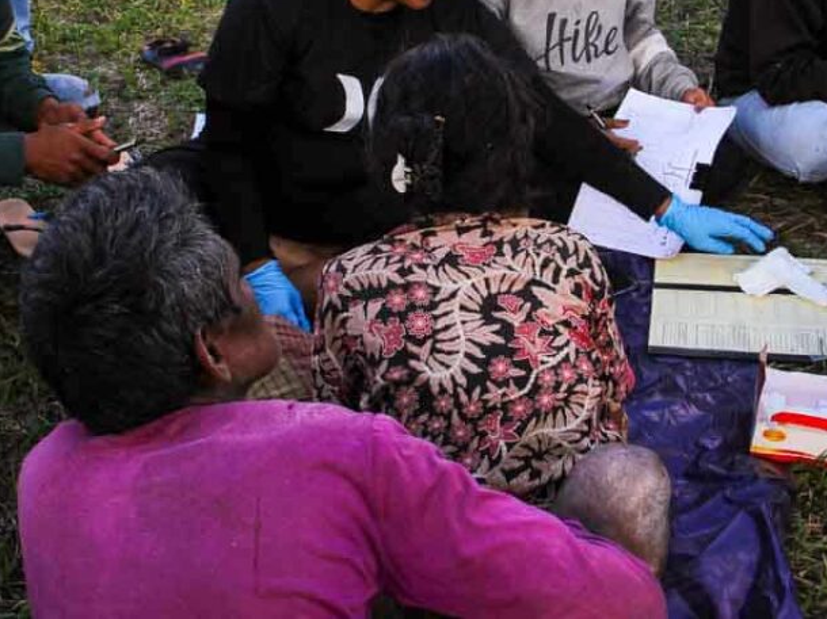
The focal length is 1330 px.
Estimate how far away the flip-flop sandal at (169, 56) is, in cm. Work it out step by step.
Edges: (147, 42), (200, 69)
Physical size ≈ 20.2 cm
Apparent size = √((200 − 147)² + (69 − 42)²) = 59 px
Depth = focal length × physical size / apparent size = 1330 × 20.2 / 59 = 455.4 cm
